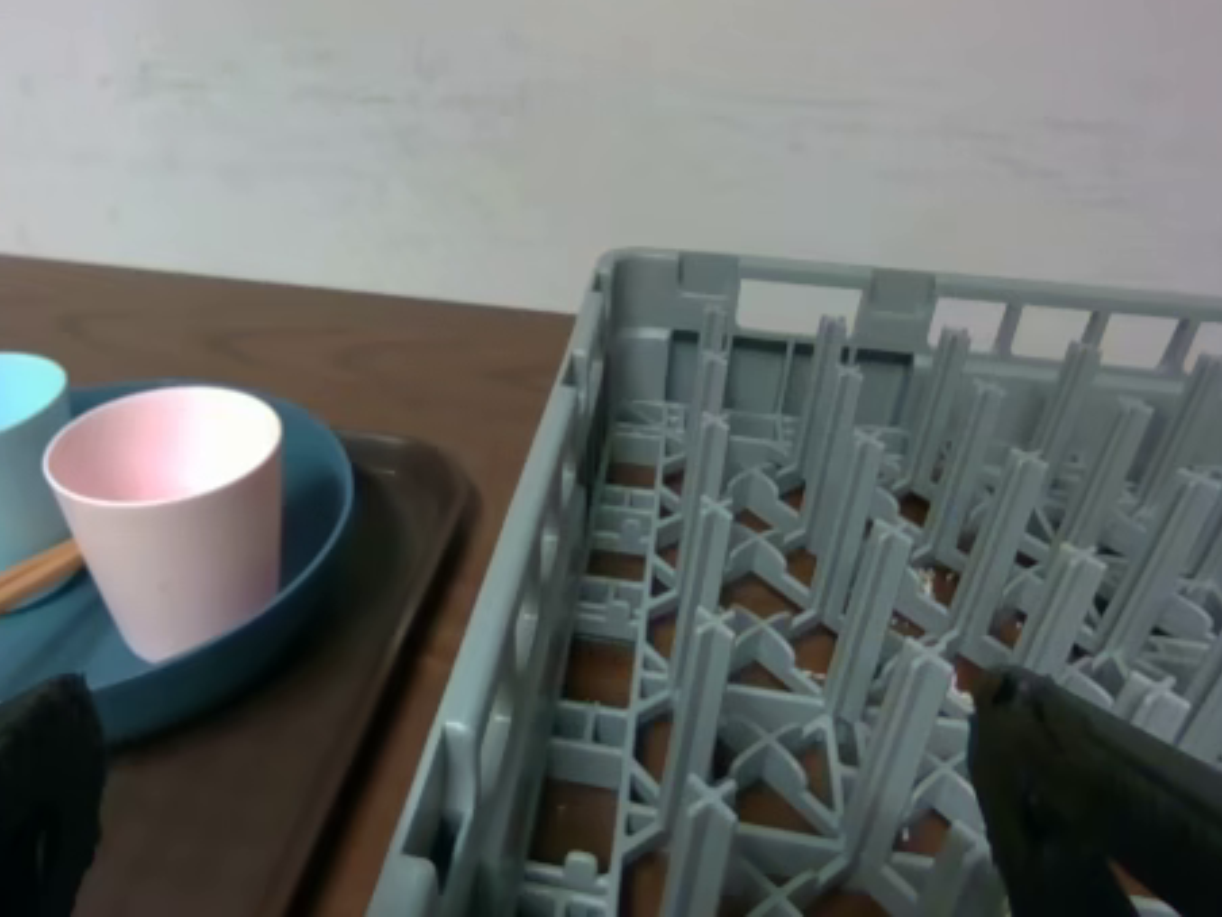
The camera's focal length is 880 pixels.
### narrower than 34 mm, the pale-pink cup?
No

